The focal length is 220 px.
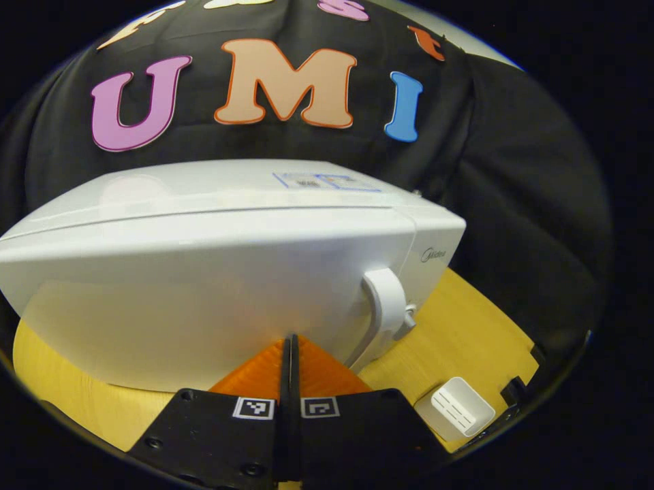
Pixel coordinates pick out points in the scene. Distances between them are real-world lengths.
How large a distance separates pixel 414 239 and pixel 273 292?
0.089 meters

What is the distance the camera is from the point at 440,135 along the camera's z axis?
0.619 metres

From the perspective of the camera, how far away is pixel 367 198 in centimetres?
15.1

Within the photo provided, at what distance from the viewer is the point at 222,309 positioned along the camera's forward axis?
0.093 m

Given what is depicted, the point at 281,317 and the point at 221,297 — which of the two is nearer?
the point at 221,297

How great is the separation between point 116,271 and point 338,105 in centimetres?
59.0

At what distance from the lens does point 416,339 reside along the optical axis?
322mm

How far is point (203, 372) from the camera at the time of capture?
0.394 ft

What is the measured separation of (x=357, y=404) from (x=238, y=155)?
0.533 m

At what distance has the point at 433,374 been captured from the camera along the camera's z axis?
0.843ft

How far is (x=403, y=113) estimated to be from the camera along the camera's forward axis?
1.749ft

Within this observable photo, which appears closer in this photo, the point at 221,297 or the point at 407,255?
the point at 221,297

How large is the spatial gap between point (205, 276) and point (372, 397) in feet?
0.299

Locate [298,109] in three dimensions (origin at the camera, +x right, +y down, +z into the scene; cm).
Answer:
(-5.0, -36.8, 42.7)

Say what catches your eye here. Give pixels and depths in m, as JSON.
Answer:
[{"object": "white microwave", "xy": [206, 272], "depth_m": 0.079}]

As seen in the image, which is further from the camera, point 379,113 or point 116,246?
point 379,113

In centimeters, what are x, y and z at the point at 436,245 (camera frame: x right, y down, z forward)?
(8.0, 0.0, 14.5)

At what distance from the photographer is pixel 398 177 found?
650 millimetres
